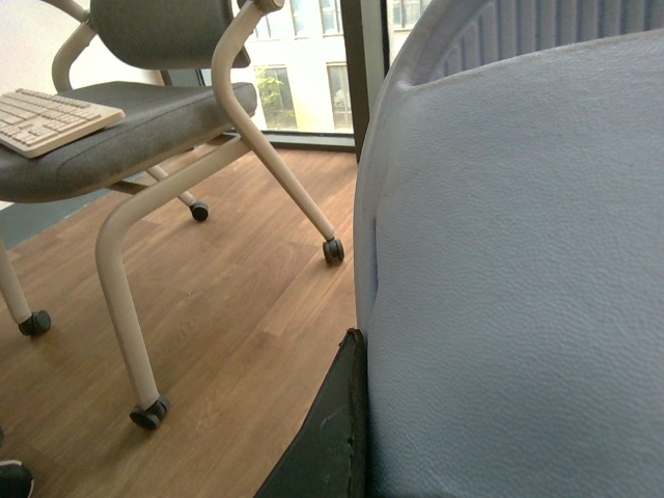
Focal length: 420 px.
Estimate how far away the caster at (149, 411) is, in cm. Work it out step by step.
Physical span ≈ 6.4 cm
Edge pixels: (140, 427), (160, 395)
Span in the image = √((160 − 140)² + (427 − 395)²) = 38 px
Depth = focal length × physical span ÷ span in the image = 420 × 6.4 ÷ 38 = 70.7 cm
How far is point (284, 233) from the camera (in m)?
1.15
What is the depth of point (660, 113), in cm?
6.1
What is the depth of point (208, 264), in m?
1.08
